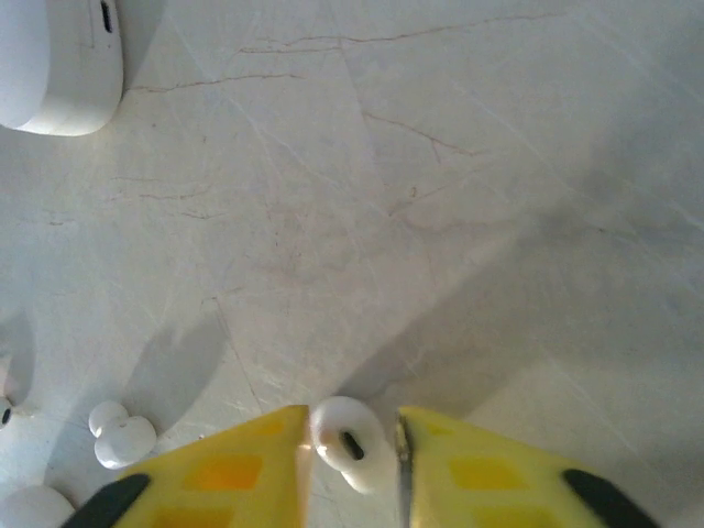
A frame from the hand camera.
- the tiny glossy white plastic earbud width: 1.6 cm
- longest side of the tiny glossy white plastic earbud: 2.6 cm
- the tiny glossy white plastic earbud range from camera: 10.2 cm
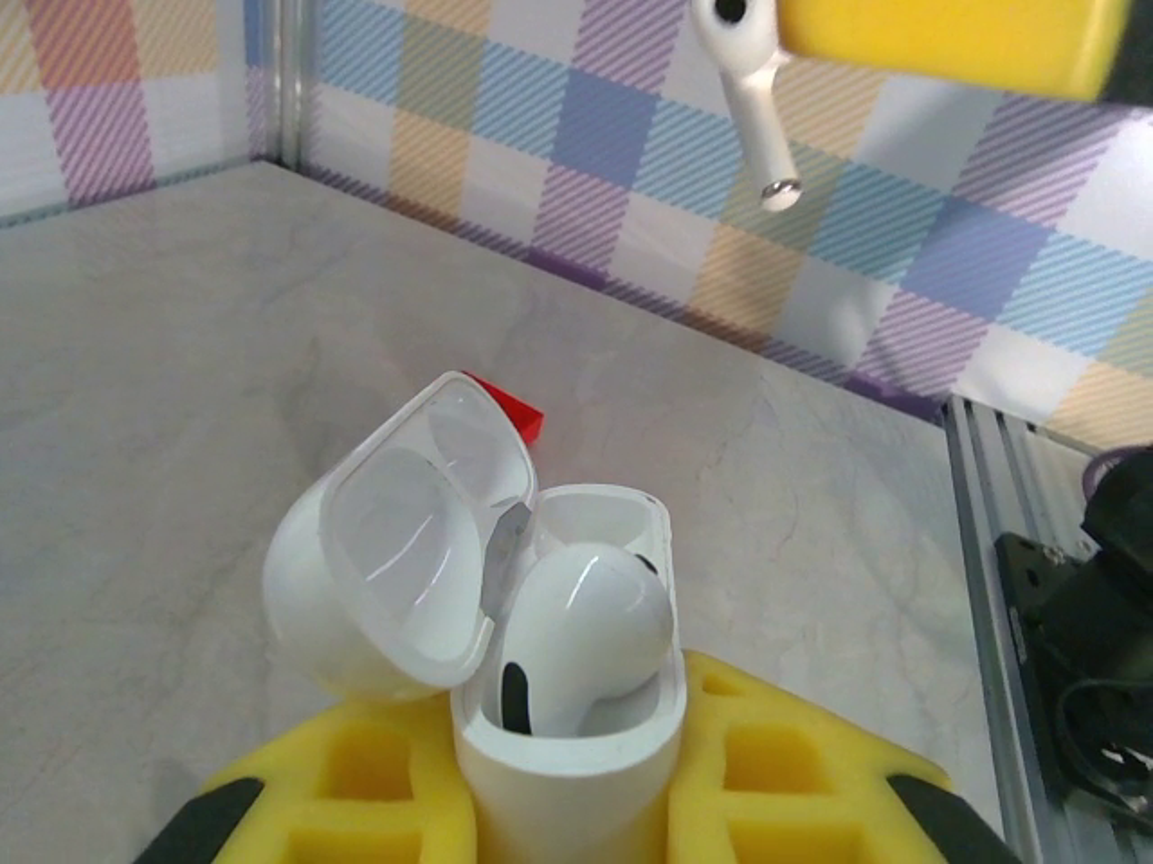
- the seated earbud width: 1.5 cm
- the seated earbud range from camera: 6.0 cm
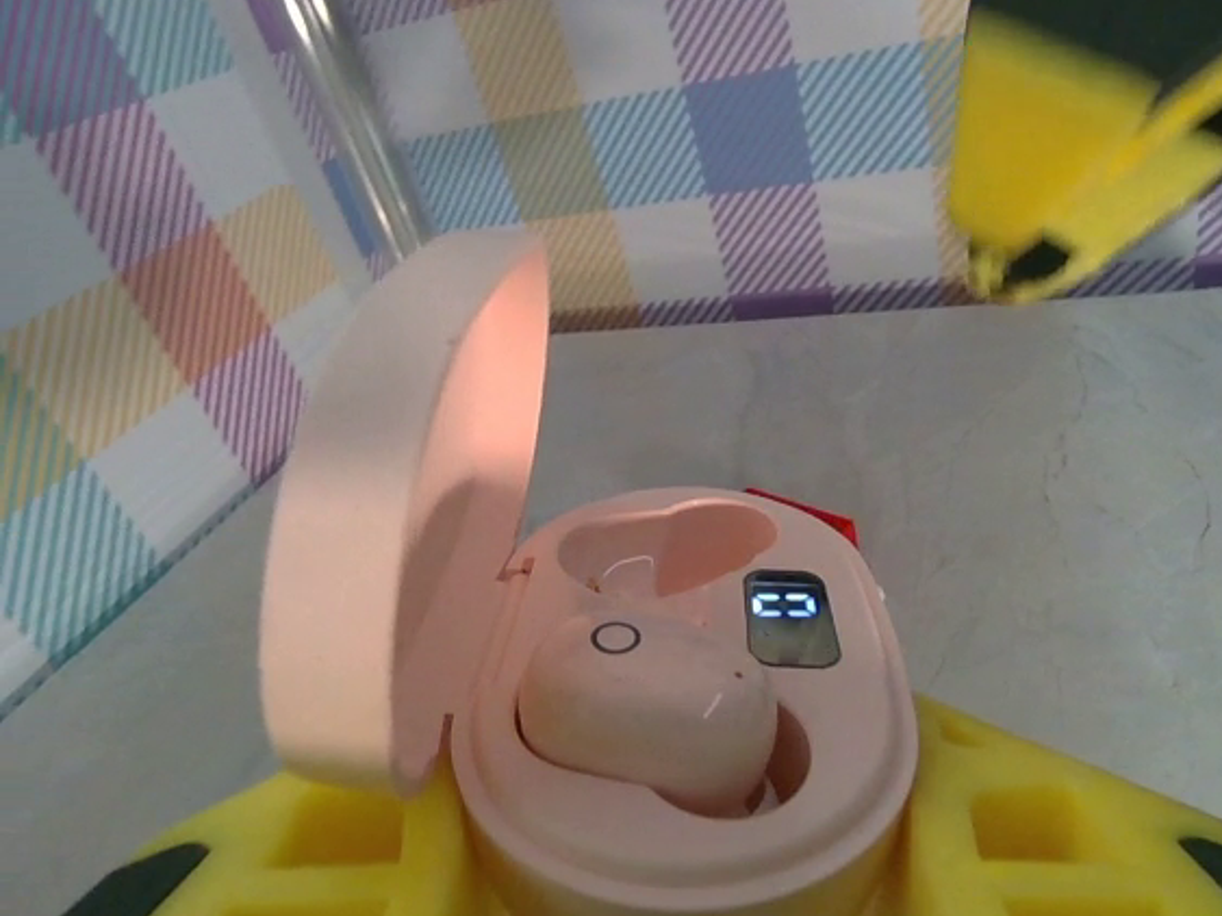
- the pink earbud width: 1.4 cm
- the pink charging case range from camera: 6.5 cm
